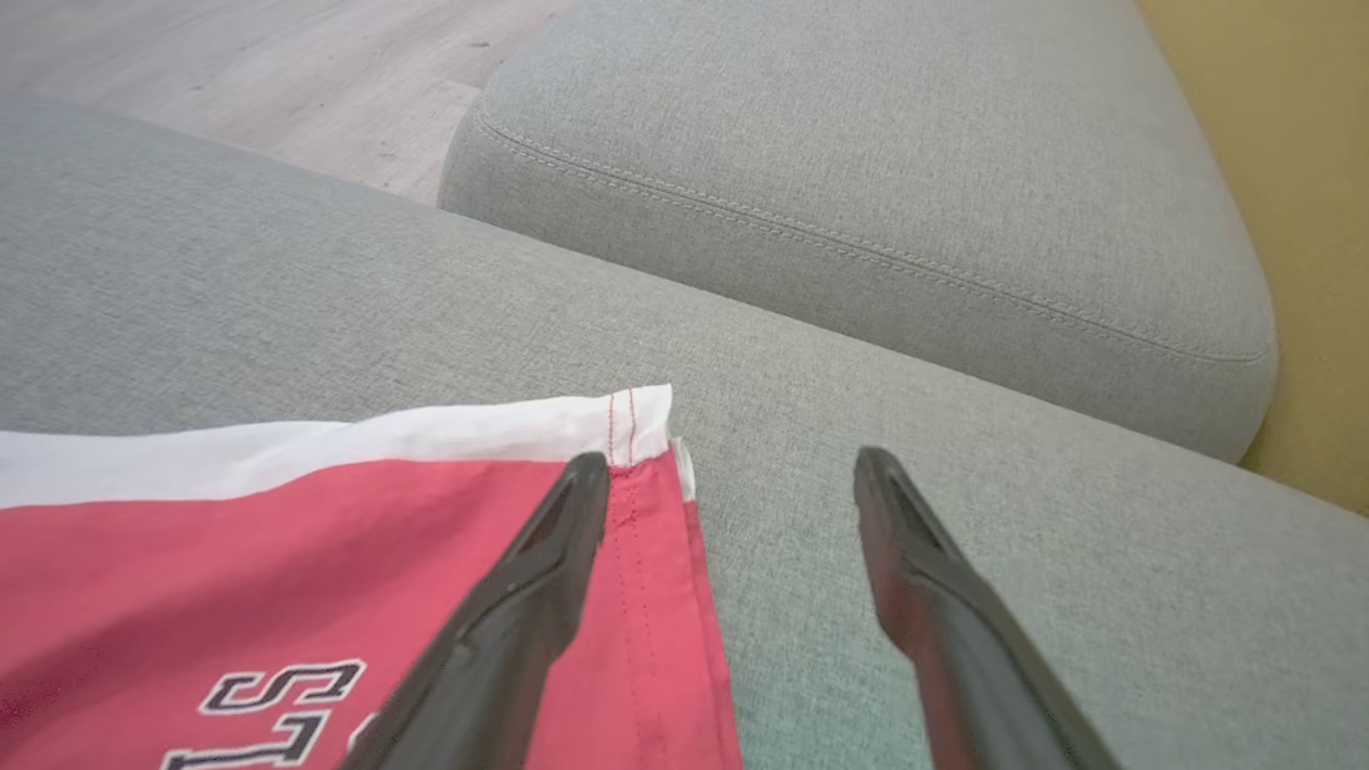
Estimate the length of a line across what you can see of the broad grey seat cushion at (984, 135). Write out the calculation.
True span ≈ 48.7 cm
Edges: (583, 6), (1238, 217)
Span in pixels = √((1238 - 583)² + (217 - 6)²) = 688 px
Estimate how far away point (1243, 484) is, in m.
0.243
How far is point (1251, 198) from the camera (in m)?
0.470
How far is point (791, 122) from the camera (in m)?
0.371
